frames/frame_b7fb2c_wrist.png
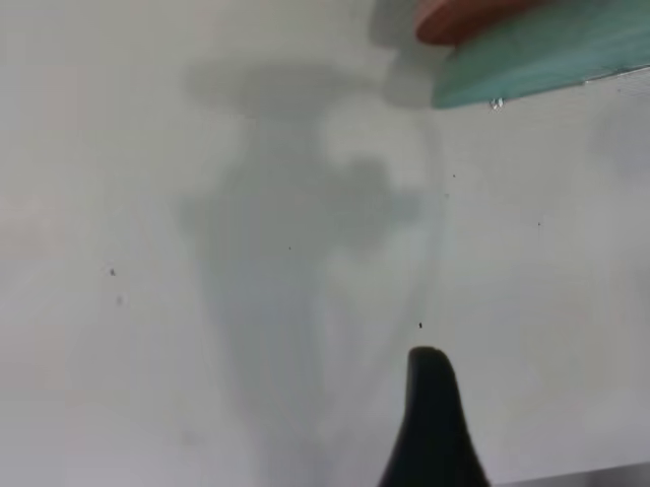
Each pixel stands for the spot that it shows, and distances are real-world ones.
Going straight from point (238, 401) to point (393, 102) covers 24.0 cm.
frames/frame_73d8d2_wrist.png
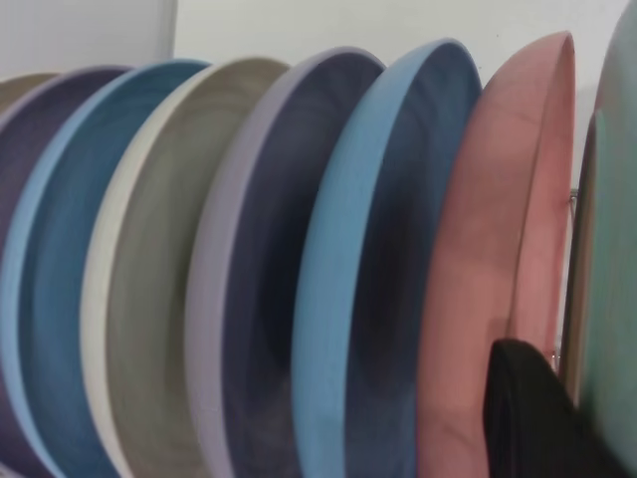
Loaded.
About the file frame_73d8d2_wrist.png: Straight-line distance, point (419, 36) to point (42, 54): 26.9 cm.
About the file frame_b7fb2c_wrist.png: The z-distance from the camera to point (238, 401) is 45.6 cm.
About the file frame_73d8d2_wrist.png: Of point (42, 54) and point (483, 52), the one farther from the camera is point (42, 54).
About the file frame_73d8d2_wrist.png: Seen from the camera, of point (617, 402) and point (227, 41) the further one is point (227, 41).
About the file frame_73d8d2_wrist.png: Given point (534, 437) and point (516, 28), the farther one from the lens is point (516, 28).
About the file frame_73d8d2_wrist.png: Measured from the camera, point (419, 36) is 34.6 cm away.
